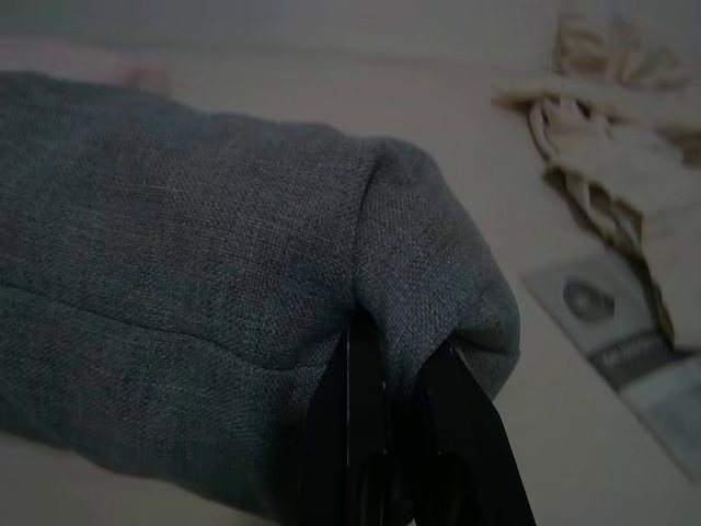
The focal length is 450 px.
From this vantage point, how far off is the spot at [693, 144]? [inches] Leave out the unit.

21.4

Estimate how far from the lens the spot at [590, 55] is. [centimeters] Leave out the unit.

73.2

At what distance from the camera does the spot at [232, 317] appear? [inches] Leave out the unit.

3.8

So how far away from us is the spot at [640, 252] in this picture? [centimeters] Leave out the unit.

44.0

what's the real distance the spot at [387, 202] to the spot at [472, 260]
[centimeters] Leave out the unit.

2.3

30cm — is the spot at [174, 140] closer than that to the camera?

Yes

